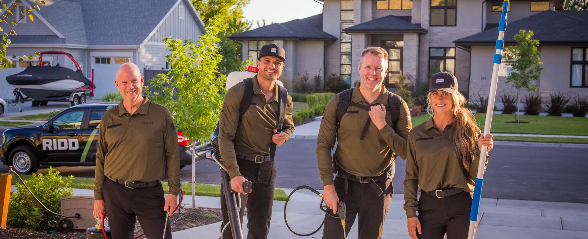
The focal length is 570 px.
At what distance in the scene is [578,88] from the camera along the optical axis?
29281mm

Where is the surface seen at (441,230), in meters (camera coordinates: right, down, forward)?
(1.11, 0.84, 4.29)

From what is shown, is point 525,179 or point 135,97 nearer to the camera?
point 135,97

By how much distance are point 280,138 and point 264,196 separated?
1.83ft

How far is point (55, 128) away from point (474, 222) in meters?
10.6

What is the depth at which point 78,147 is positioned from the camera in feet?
40.1

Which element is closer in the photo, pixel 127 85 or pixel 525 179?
pixel 127 85

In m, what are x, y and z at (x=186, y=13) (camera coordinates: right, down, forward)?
(-7.59, -7.48, 40.16)

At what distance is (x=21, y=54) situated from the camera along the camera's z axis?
34.9 metres

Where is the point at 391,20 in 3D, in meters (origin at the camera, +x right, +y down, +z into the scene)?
(5.90, -5.94, 34.25)

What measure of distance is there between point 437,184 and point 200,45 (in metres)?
5.44

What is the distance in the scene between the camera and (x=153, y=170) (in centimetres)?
477

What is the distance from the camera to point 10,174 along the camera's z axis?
6.77 metres

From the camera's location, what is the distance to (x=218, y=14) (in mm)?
52219

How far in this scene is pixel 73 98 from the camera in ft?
94.3

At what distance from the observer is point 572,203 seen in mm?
9812

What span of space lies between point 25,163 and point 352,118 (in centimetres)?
1016

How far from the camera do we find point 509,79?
24125 mm

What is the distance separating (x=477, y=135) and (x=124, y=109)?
9.39 feet

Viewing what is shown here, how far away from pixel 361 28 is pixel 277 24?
775cm

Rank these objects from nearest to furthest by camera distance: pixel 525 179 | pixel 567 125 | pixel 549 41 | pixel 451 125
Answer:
pixel 451 125 < pixel 525 179 < pixel 567 125 < pixel 549 41

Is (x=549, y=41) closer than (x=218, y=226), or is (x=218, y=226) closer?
(x=218, y=226)

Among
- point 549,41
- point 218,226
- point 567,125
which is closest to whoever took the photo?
point 218,226
